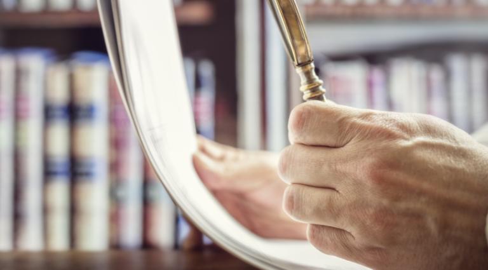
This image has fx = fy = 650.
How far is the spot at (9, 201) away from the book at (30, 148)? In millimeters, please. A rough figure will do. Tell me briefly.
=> About 70 millimeters, straight-line.
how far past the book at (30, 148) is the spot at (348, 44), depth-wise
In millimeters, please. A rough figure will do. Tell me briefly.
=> Around 225 millimeters deeper.
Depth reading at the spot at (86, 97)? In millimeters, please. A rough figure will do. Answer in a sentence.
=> It's 800 millimeters away.
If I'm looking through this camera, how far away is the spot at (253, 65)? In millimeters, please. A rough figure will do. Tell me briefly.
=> About 849 millimeters from the camera.
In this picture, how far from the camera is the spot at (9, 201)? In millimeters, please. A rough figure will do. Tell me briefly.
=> 795 millimeters.
